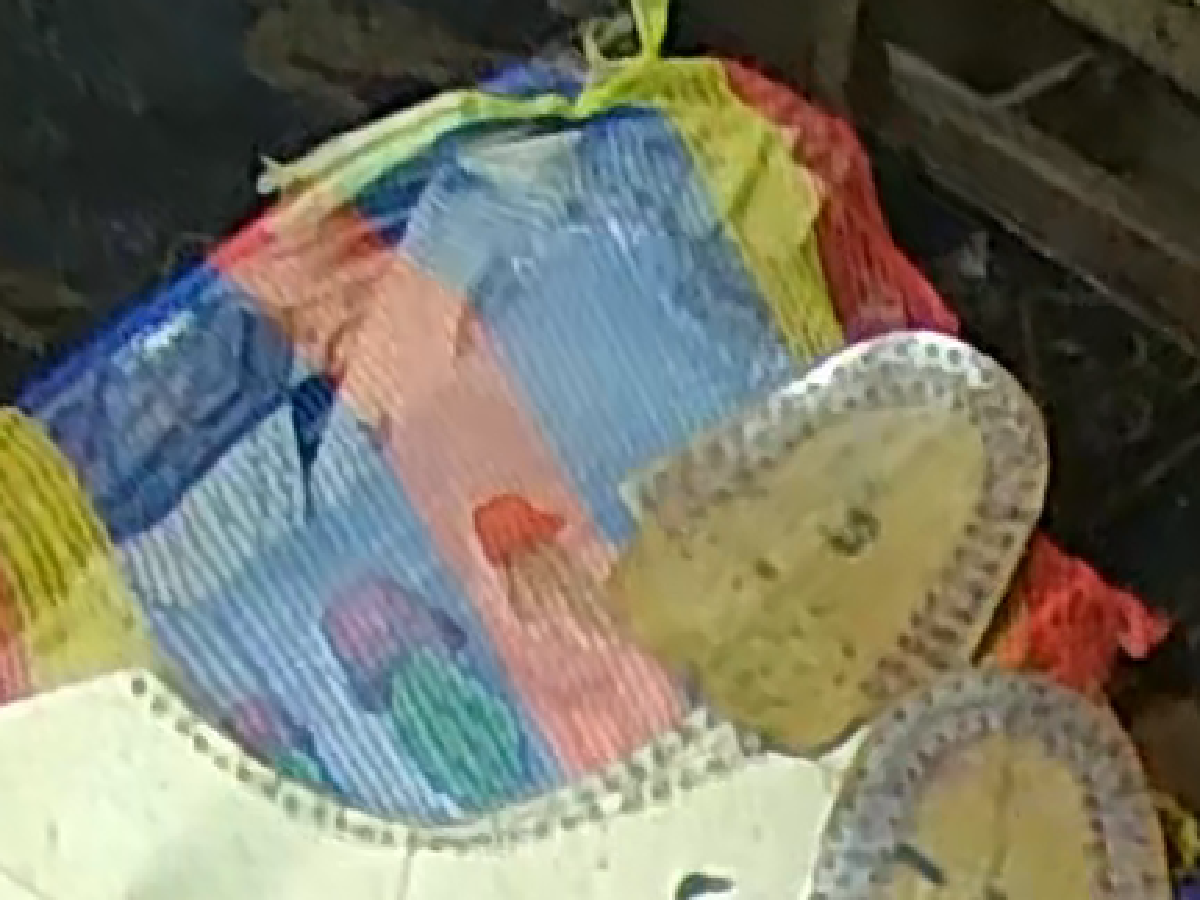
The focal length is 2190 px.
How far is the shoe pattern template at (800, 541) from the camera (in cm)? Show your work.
Edge pixels: (644, 652), (1040, 408)
Physical span ~ 10.6 cm
Span in the image = sqrt((1040 - 644)**2 + (652 - 408)**2) = 465 px
Distance = focal length * physical span / span in the image = 2190 * 10.6 / 465 = 49.9 cm
